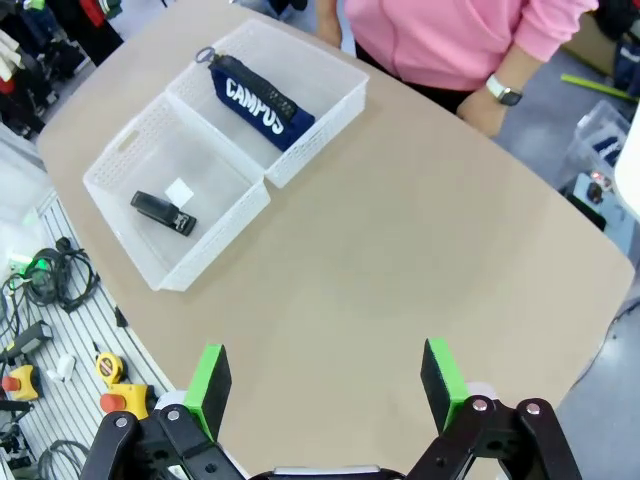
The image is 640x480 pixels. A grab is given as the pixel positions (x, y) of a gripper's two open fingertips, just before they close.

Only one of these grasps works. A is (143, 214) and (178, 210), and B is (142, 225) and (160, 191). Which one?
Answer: B

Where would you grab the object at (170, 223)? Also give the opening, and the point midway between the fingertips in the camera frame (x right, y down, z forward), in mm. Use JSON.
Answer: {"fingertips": [[154, 227], [170, 199]], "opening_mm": 52, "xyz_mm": [-252, -54, 544]}

